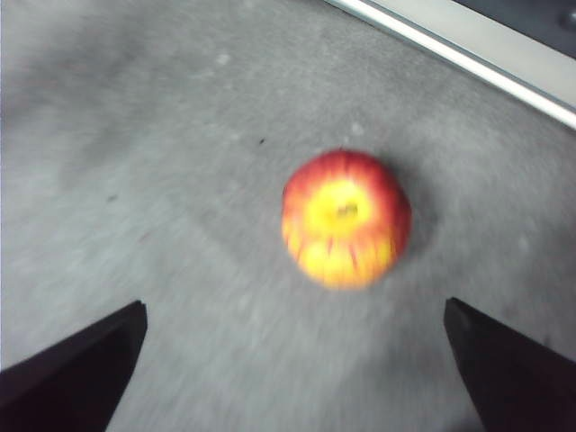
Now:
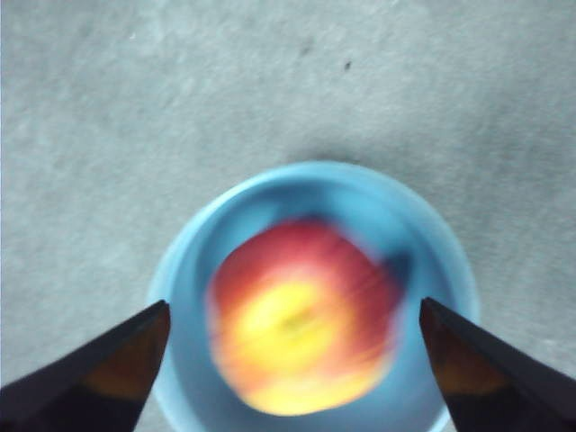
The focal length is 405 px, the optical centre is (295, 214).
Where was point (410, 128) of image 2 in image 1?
out of view
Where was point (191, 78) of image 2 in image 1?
[392, 300]
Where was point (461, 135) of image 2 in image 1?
out of view
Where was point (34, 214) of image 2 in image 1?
[233, 374]
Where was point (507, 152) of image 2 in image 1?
out of view
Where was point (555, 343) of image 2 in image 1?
out of view
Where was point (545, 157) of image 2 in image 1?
out of view
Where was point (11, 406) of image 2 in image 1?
on the gripper
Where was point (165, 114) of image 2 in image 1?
[361, 325]
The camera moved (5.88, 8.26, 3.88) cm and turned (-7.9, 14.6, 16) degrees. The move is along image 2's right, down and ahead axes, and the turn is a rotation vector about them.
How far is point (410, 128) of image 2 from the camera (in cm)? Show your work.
Same point in image 1: out of view, so can't triangulate
Depth by eye ~ 21.8 cm
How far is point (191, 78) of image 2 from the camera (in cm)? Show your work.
Same point in image 1: (392, 300)
Lens distortion: small
Without the rotation = (392, 300) rotated by (7.9, -14.6, -16) degrees = (299, 227)
Disparity in y = 227 - 78 = 149 px
Pixels from centre = 227 - 214 = 13 px
Depth = (focal length * move down - pixels from centre * move ahead) / disparity = (405 * 8.26 - 13 * 3.88) / 149 = (3345.3 - 50.44) / 149 = 3294.86 / 149 = 22.1 cm
